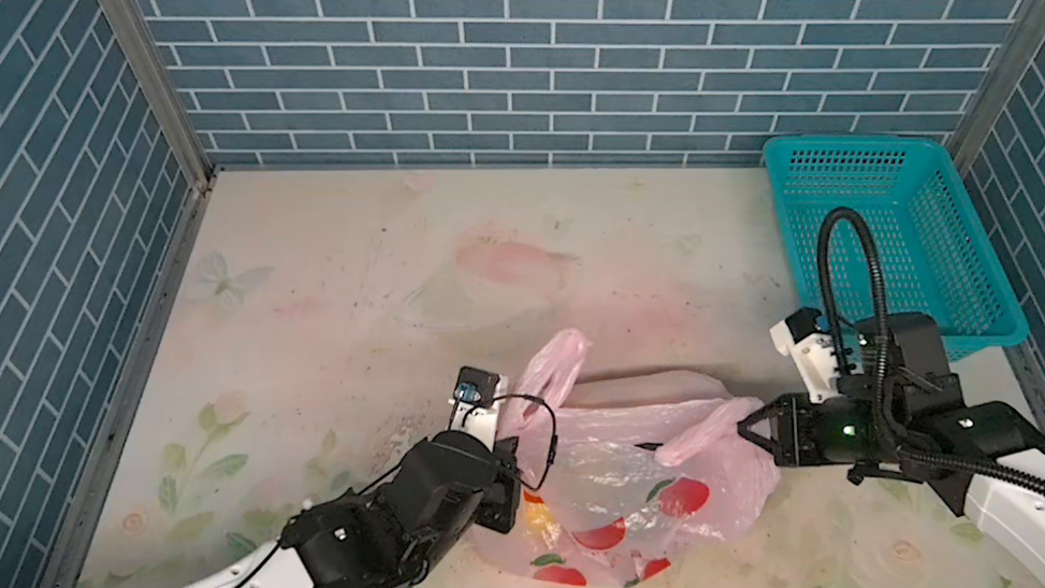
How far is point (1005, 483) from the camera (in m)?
0.531
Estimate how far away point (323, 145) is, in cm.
125.3
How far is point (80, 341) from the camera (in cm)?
95.9
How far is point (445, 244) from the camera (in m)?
1.154
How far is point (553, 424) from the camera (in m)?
0.692
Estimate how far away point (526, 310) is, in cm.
107.3
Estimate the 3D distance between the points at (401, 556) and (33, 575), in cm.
55.8
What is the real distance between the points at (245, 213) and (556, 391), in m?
0.660
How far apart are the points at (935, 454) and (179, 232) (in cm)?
108.2
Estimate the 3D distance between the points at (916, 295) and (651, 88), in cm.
47.0
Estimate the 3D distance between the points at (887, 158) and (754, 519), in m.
0.618
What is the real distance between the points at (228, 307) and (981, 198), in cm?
112.4
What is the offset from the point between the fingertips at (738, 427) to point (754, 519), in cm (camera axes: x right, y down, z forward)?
0.9, 8.5, -2.9
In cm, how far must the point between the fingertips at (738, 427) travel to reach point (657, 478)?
10.6
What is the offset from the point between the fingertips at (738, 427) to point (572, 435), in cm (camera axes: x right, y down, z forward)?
-17.1, 0.7, -0.7
